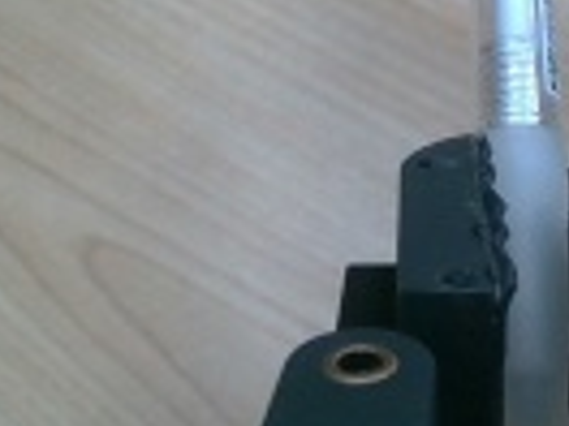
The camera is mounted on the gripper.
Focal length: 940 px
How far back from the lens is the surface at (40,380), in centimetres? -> 16.1 cm.
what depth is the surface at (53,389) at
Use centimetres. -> 16.0 cm.
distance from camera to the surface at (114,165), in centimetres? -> 18.2 cm.
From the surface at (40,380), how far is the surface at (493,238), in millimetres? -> 97 mm.
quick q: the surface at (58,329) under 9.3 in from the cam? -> Yes.
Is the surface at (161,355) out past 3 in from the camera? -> Yes.
